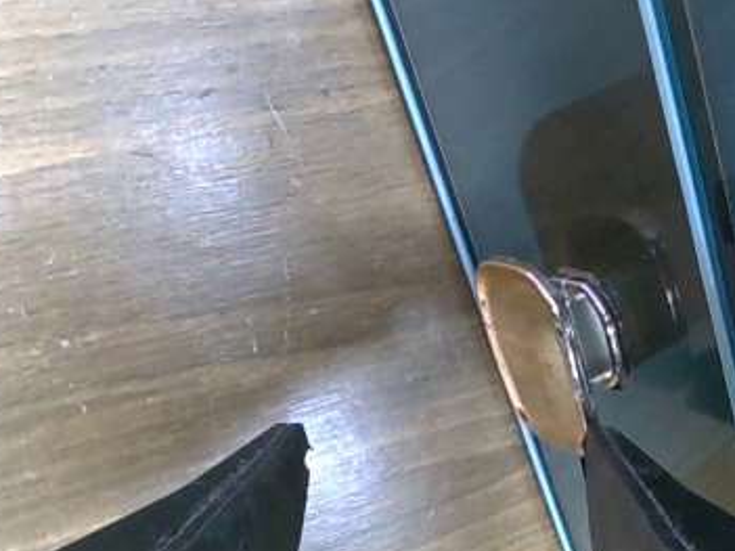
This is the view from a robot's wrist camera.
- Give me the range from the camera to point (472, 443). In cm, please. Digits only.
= 19.9
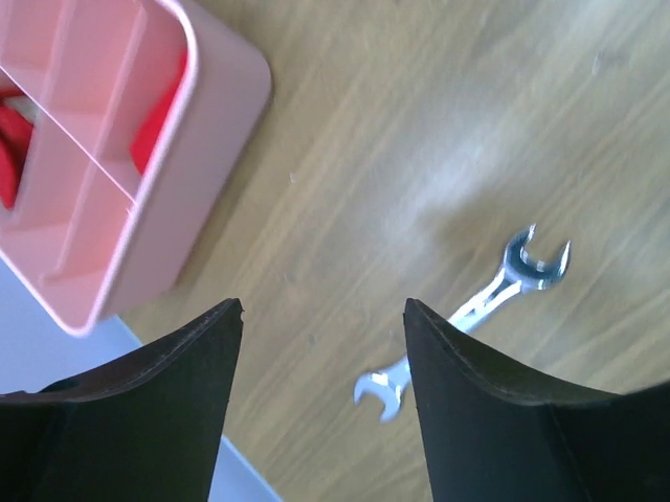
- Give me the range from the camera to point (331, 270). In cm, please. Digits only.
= 28.5
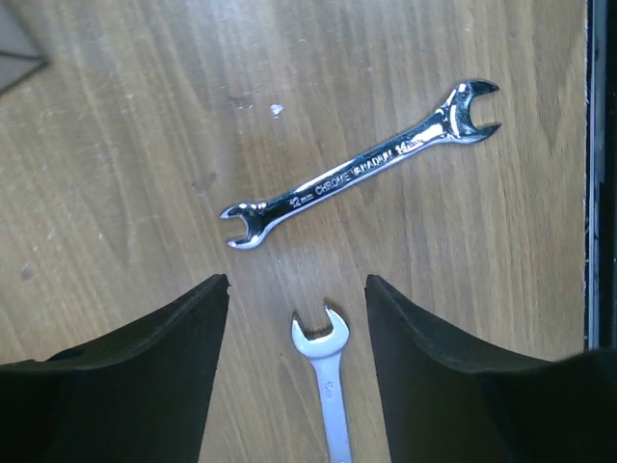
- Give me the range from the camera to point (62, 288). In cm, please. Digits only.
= 21.0
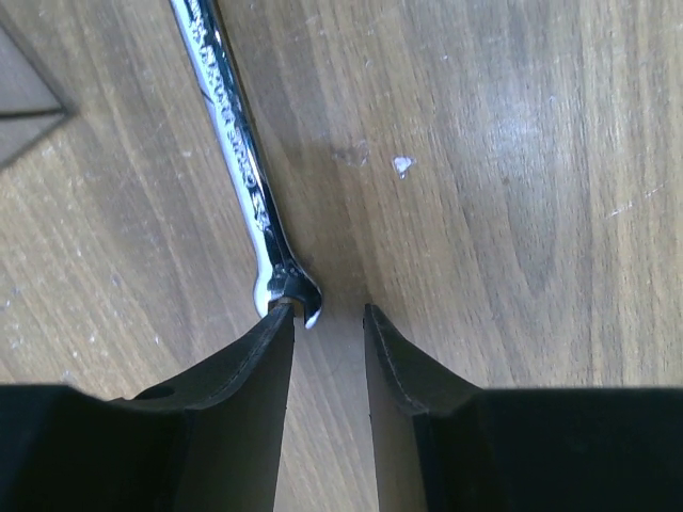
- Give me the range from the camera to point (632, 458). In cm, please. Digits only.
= 2.9
